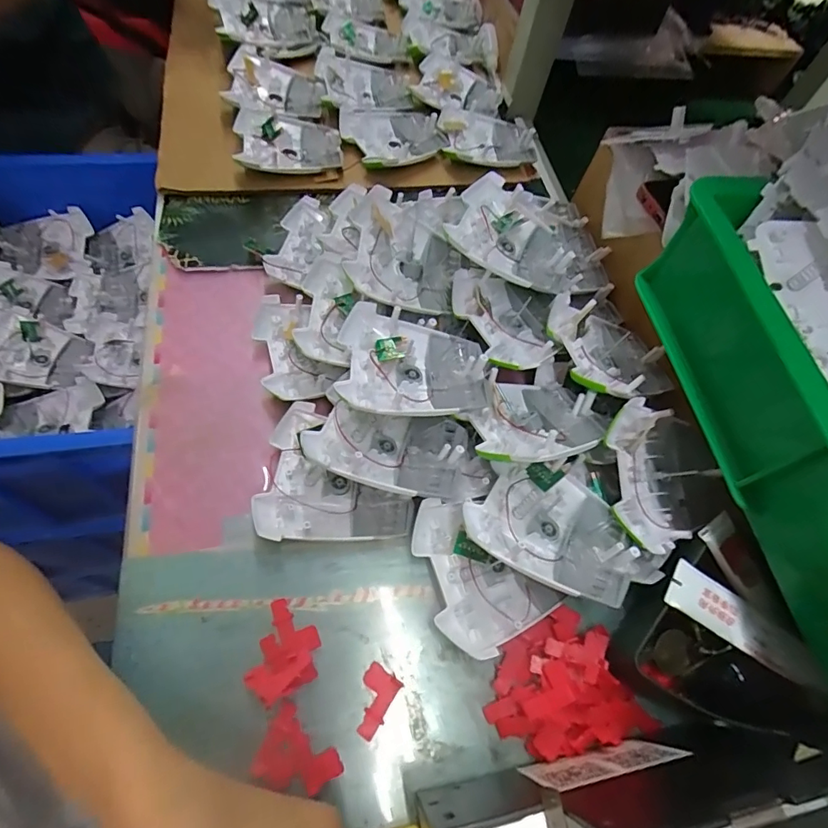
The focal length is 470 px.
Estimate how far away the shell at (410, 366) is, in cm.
34.7
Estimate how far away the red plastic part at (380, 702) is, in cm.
29.3
